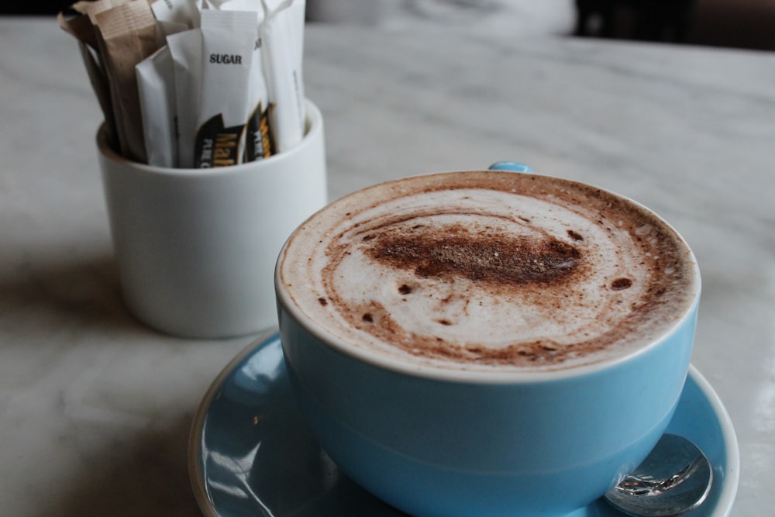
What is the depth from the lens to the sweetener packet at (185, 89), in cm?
37.9
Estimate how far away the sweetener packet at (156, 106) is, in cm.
38.0
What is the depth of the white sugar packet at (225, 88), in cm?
37.5
